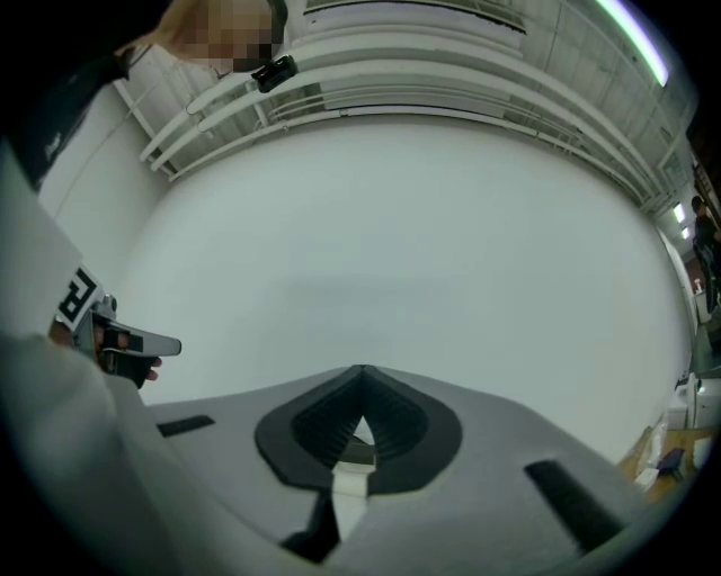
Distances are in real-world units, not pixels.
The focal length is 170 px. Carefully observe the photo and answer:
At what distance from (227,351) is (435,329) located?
0.520 metres

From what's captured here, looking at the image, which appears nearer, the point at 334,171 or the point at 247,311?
the point at 247,311

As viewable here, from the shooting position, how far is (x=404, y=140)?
0.671m

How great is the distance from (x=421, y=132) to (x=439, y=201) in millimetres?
609

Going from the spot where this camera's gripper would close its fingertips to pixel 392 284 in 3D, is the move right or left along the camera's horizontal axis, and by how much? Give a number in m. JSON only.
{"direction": "right", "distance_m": 0.083}

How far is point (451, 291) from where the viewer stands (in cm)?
36.1

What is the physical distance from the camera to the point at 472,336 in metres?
0.317

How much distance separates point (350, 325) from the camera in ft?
1.179

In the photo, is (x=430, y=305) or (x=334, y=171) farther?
(x=334, y=171)

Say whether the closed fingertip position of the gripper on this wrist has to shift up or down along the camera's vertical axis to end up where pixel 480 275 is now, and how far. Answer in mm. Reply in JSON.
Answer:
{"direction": "up", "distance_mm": 74}

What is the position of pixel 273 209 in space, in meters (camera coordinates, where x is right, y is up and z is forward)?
(-0.319, 0.273, 0.558)

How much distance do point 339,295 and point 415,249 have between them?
22.2cm

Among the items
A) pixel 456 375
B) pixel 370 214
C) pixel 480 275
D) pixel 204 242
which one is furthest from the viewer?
pixel 204 242

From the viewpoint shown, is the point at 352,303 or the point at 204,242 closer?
the point at 352,303

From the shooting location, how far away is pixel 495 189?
0.481 metres

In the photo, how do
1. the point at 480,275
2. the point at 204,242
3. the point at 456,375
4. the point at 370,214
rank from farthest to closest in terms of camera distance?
the point at 204,242
the point at 370,214
the point at 480,275
the point at 456,375

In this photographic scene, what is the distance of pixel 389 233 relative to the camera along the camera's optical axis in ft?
1.457

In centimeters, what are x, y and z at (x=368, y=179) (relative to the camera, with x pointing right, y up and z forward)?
(3.4, 37.7, 55.5)

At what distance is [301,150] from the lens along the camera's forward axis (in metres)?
0.754

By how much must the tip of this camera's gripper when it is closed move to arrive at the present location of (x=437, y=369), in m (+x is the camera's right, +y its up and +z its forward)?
(0.164, -0.120, 0.195)

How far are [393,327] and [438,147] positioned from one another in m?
0.824

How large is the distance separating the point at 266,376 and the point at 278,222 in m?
0.466

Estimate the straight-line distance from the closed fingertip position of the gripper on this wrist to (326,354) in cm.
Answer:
26.2

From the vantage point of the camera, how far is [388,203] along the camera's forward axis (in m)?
0.493

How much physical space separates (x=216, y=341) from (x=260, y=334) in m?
0.163

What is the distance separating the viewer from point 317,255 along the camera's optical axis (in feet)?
1.455

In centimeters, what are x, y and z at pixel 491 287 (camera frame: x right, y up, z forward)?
(32.0, -0.9, 35.1)
